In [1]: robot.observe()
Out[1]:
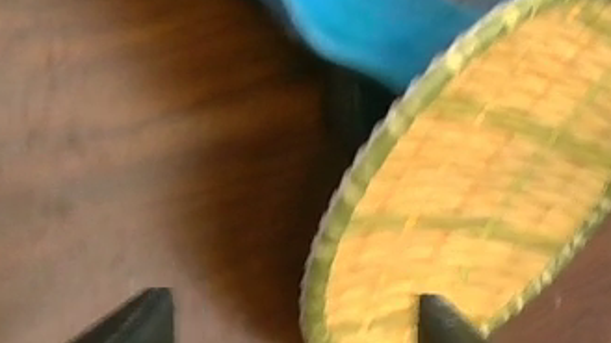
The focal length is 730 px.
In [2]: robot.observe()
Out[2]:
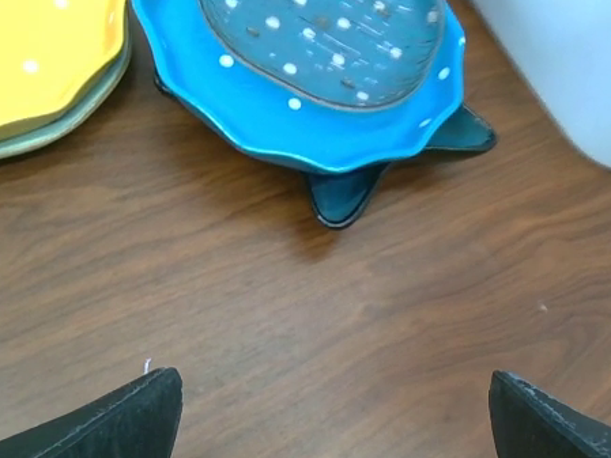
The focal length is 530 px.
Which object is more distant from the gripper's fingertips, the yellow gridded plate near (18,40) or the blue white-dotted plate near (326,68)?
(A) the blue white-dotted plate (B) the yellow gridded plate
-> B
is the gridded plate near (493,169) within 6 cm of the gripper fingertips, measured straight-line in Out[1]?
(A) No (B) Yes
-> A
